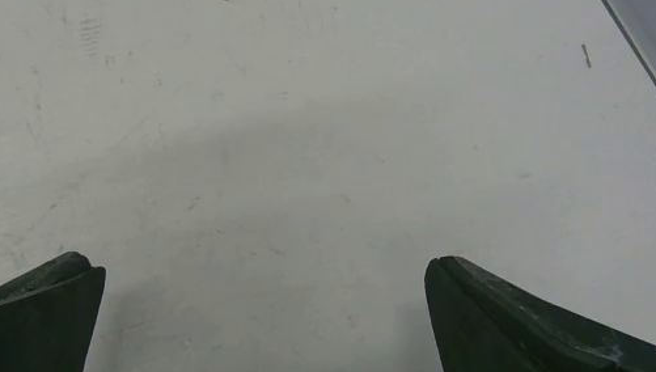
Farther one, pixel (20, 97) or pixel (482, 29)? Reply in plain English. Pixel (482, 29), by depth.
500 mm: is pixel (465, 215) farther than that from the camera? Nope.
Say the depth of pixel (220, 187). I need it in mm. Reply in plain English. Roughly 200 mm from the viewpoint.
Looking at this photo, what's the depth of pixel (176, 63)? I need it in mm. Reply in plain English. 217 mm, roughly.
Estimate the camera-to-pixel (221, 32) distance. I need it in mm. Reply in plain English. Maybe 228 mm.
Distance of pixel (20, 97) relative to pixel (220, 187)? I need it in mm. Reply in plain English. It's about 79 mm.
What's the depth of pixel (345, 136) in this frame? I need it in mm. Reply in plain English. Somewhere near 223 mm.
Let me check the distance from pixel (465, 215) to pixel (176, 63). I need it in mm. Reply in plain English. 126 mm
